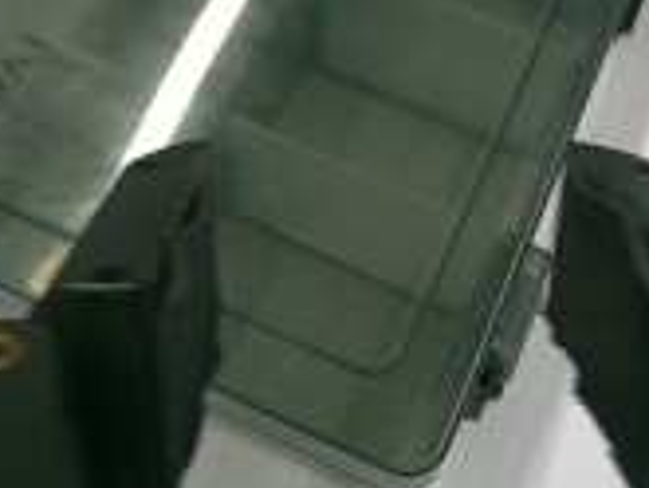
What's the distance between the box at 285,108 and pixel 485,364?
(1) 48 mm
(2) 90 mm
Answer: 2
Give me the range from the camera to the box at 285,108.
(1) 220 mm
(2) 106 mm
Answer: 1
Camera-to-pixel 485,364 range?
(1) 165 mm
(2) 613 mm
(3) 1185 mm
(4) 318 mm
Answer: 1
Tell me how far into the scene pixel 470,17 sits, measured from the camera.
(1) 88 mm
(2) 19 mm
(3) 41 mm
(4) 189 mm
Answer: 4
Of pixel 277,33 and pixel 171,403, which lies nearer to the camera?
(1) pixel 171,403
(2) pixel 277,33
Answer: 1
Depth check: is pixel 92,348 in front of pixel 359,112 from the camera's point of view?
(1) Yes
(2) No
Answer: 1
